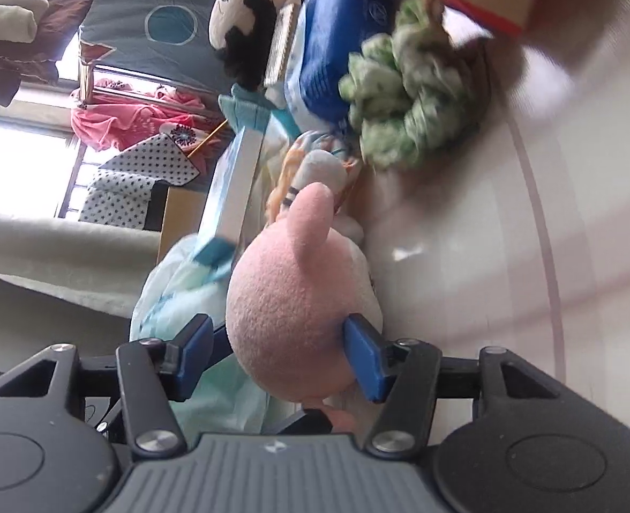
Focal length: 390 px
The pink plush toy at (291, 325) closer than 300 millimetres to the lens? Yes
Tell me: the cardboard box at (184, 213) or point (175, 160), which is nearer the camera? cardboard box at (184, 213)
